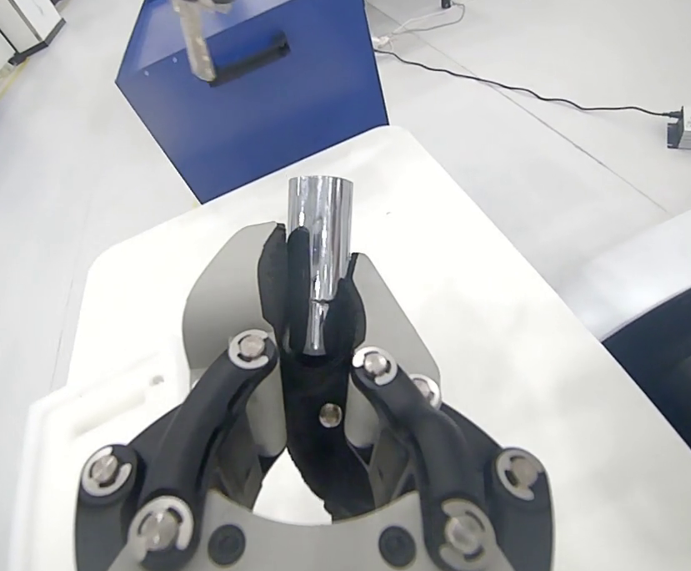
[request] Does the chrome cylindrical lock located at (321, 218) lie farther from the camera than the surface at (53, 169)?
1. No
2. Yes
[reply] 1. No
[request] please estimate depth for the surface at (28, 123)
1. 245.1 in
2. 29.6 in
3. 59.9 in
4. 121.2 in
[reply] 4. 121.2 in
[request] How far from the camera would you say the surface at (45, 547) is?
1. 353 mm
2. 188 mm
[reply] 1. 353 mm
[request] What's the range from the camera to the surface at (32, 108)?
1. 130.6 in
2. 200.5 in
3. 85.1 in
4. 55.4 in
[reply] 1. 130.6 in
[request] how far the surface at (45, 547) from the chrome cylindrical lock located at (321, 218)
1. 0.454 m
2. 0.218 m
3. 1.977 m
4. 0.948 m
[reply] 1. 0.454 m
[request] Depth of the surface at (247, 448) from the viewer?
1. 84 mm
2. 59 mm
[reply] 1. 84 mm
